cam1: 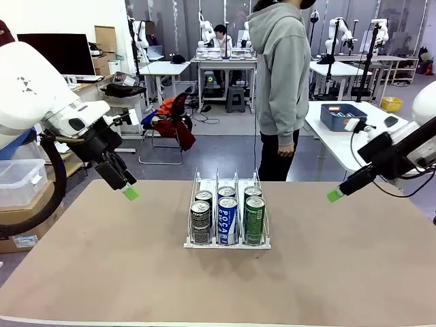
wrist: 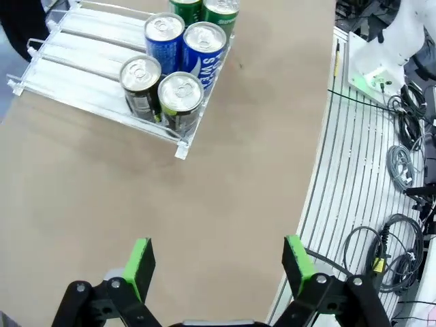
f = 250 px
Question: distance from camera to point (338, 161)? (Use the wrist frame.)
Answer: 592 millimeters

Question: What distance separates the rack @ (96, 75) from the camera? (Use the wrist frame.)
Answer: 381 millimeters

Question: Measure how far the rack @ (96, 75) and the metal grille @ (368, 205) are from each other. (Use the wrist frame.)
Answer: 717 millimeters

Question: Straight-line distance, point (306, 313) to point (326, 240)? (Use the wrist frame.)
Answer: 538 millimeters

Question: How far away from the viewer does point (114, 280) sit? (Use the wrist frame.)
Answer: 96 millimeters

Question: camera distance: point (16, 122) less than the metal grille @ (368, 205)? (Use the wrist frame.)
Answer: yes

